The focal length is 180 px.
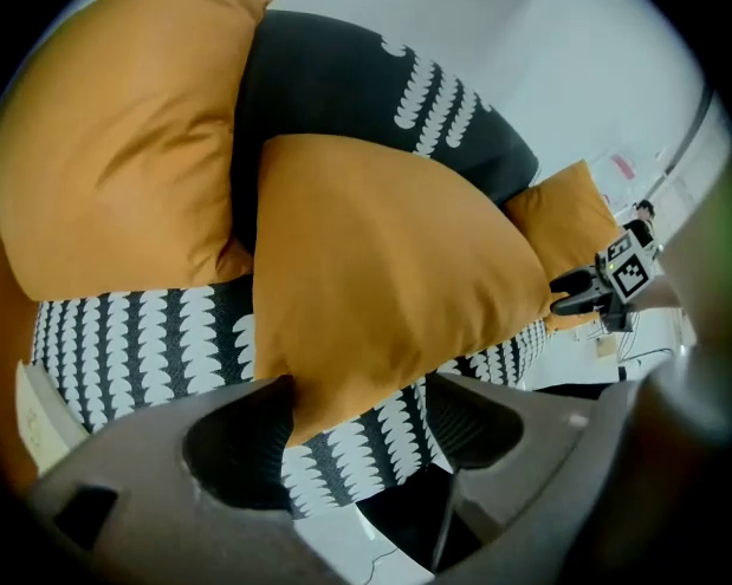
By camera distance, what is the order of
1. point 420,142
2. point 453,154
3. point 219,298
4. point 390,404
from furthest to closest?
point 453,154 → point 420,142 → point 390,404 → point 219,298

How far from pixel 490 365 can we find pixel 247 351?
1.254 ft

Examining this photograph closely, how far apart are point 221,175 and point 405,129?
0.323m

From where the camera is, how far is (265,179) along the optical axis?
0.550 feet

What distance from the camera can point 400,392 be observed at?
0.715 feet

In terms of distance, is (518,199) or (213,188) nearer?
(213,188)

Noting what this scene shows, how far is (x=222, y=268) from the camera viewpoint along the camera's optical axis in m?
0.171

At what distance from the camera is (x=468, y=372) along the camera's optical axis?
0.255m

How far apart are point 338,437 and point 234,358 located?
14.7 centimetres

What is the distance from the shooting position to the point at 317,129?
22.5 cm

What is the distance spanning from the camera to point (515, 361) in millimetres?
322

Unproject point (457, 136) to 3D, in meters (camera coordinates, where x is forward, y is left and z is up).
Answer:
(0.298, -0.207, 0.350)

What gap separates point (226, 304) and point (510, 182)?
0.828 meters

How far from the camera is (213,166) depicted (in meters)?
0.118

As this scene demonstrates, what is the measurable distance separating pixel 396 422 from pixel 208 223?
0.321 meters

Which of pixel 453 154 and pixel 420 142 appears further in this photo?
pixel 453 154

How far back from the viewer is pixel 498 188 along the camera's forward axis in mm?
476

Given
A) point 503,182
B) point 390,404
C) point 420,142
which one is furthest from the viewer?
point 503,182

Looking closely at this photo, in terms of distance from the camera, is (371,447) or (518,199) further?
(518,199)

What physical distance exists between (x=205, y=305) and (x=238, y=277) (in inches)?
2.06

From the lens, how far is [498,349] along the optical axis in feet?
1.005

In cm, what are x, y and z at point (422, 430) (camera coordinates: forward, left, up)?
(21.2, -8.2, -19.8)

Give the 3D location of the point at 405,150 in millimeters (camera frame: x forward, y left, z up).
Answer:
(304, -81, 291)
